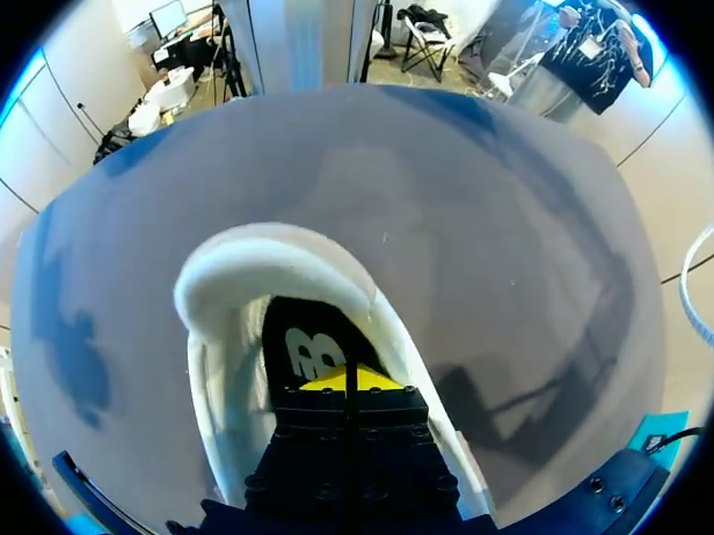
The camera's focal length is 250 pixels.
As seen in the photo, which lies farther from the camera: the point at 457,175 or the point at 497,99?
The point at 497,99 is more distant.

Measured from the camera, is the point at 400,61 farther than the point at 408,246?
Yep.

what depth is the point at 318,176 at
7.8 inches or so.

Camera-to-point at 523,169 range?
The camera is 9.1 inches from the point at 523,169.

